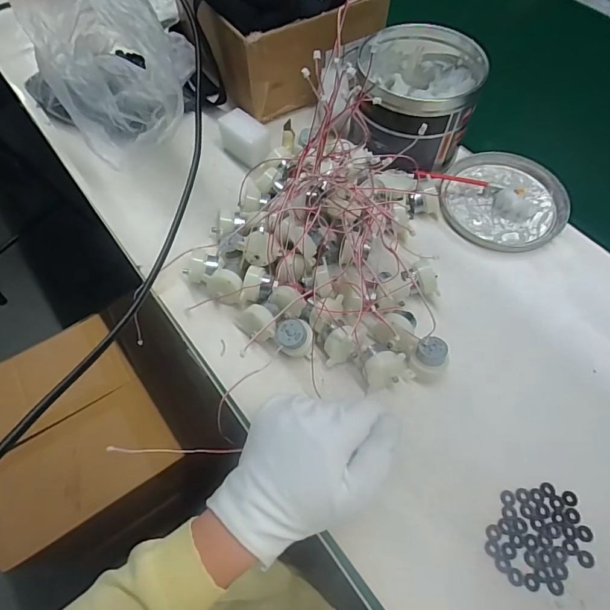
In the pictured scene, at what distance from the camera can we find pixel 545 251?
1.396 ft

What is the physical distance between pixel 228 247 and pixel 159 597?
0.272 metres

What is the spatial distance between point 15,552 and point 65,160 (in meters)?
0.465

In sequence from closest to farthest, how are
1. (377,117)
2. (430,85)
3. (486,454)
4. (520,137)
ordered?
(486,454)
(377,117)
(430,85)
(520,137)

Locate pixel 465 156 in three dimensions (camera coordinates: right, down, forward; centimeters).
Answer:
(18.1, -16.8, 48.0)

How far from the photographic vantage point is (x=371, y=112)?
0.438m

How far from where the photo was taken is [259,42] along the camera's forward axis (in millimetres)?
436

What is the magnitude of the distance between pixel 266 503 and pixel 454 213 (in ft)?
1.124

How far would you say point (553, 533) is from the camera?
12.06 inches

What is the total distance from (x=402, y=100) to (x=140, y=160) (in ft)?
0.900

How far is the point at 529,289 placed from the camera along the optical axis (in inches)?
15.94

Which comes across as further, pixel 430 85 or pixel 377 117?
pixel 430 85

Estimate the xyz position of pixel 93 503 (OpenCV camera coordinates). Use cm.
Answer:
(-26.7, 25.0, 53.7)

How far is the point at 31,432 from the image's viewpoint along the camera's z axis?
0.570 metres

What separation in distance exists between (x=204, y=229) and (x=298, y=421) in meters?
0.242

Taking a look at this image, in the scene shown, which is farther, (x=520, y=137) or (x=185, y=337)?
(x=520, y=137)

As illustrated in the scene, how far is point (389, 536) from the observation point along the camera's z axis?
1.036 feet

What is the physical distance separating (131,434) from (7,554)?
182 mm

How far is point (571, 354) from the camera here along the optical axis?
0.379 m

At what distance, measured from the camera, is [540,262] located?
41.9cm

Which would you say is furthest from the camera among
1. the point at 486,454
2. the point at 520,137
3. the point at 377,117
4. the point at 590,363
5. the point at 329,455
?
the point at 520,137

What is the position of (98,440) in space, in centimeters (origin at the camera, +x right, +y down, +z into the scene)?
(-27.9, 18.3, 57.4)
